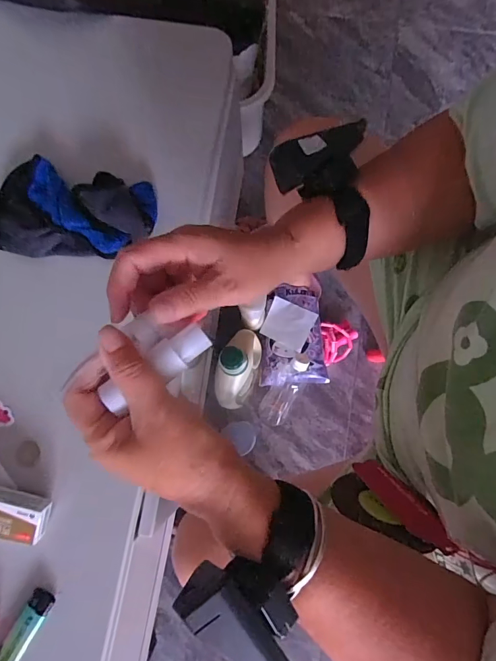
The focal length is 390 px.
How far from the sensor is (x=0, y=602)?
355 mm

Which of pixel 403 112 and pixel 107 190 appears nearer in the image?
pixel 107 190

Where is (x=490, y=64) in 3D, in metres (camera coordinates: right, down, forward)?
(0.521, -0.569, 0.854)

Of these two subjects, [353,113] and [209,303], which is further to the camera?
[353,113]

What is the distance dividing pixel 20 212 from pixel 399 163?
372mm

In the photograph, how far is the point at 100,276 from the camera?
20.10 inches

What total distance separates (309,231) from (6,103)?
0.431 m

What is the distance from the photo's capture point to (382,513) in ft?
1.045

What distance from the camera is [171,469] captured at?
0.682 feet

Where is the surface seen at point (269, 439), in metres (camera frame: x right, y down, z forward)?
(0.042, 0.216, 0.759)

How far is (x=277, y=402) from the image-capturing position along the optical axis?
75.1 centimetres

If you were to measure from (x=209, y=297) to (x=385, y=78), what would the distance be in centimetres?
87.6

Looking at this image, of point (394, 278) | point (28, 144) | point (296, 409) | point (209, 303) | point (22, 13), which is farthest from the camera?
point (296, 409)

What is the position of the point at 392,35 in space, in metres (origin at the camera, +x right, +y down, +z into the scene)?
(0.312, -0.635, 0.868)

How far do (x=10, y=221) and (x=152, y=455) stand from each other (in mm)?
332

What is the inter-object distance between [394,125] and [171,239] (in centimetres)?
82.4

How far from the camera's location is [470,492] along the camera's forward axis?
0.234 metres

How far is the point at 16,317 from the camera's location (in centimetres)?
46.8

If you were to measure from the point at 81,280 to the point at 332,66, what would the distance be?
0.740m

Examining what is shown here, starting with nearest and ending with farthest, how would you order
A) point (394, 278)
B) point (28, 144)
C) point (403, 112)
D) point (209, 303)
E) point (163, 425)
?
point (163, 425)
point (209, 303)
point (394, 278)
point (28, 144)
point (403, 112)

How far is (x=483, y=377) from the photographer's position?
9.30 inches

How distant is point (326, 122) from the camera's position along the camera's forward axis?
86.3 centimetres

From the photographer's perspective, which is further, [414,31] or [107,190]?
[414,31]
